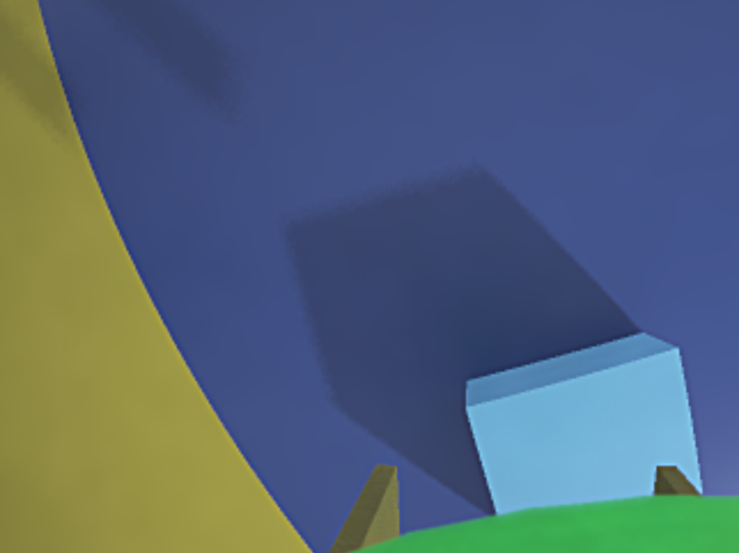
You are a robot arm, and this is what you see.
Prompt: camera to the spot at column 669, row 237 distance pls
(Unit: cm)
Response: That's 16.9 centimetres.

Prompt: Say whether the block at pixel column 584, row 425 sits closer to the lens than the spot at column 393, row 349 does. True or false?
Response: true

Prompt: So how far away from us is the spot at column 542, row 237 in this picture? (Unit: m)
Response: The camera is 0.178 metres from the spot at column 542, row 237.

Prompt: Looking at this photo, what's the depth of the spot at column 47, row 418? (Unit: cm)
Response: Roughly 22.2 centimetres.

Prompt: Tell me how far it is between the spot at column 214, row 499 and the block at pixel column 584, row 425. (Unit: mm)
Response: 151 millimetres

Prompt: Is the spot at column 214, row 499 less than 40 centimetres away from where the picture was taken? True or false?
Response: true

